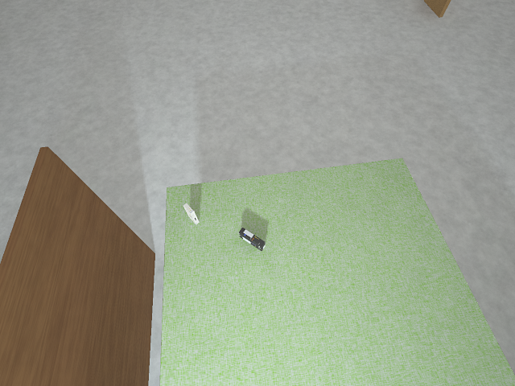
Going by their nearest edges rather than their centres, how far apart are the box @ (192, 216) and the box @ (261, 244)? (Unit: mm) 141 mm.
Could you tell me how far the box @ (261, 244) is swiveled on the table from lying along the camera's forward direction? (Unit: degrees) 53°.
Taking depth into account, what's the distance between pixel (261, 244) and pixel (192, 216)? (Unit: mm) 224 mm.
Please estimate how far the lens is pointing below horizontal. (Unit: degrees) 59°.
